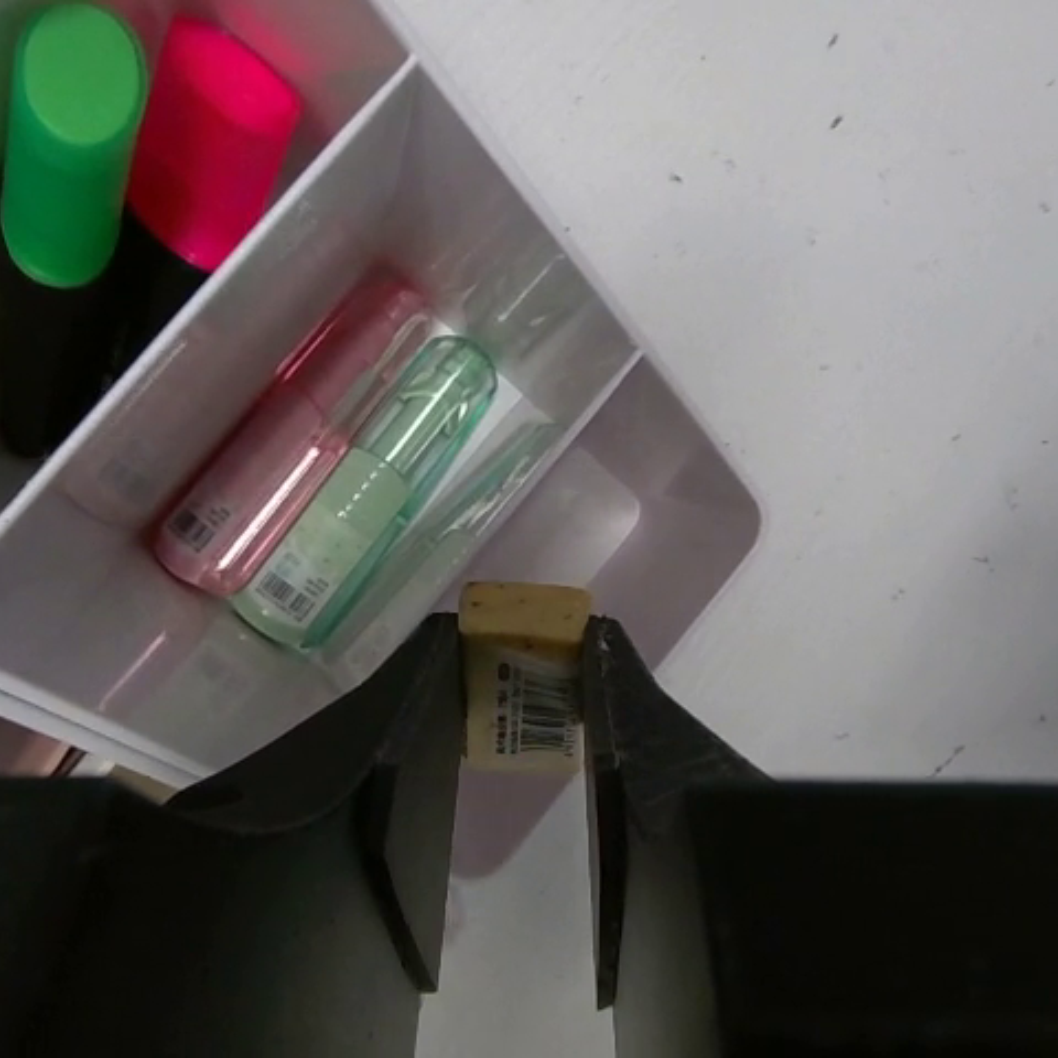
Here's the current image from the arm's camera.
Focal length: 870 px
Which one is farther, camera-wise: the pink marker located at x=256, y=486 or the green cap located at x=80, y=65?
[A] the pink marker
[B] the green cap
A

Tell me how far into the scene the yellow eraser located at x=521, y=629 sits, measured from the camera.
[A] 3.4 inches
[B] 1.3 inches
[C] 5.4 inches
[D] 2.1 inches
C

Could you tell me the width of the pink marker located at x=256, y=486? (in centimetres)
2.3 centimetres

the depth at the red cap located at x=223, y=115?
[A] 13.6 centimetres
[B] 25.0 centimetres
A

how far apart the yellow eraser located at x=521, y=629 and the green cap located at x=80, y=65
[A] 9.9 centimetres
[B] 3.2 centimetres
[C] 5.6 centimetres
A

